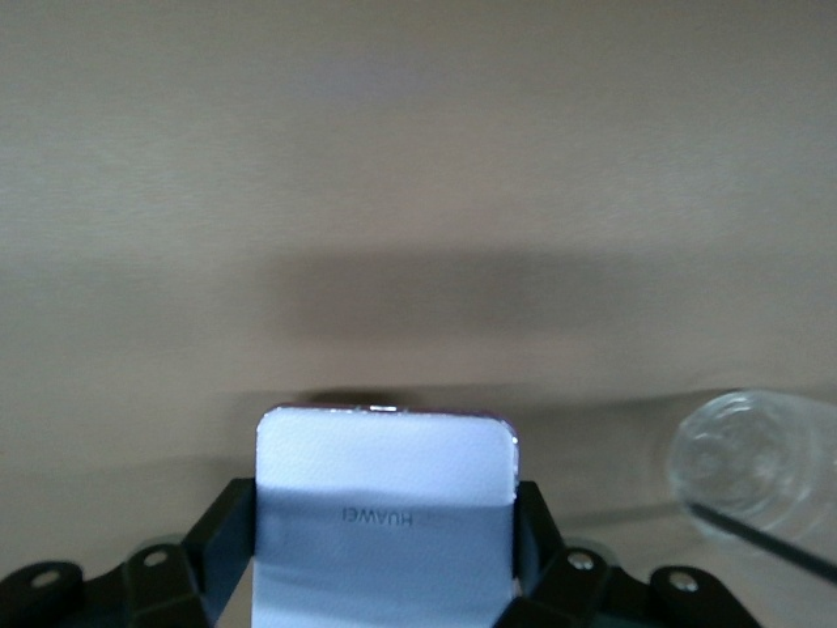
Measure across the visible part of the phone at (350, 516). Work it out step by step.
Physical size ≈ 7.1 cm
Edges: (256, 516), (513, 516)
Size in pixels = 513 - 256 = 257 px
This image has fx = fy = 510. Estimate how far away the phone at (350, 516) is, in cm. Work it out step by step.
Depth = focal length × physical size / size in pixels = 510 × 7.1 / 257 = 14.1 cm
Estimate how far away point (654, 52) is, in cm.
17.8
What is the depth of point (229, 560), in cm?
13.1
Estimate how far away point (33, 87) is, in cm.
15.2
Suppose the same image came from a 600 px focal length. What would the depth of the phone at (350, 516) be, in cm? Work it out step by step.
Depth = focal length × physical size / size in pixels = 600 × 7.1 / 257 = 16.6 cm
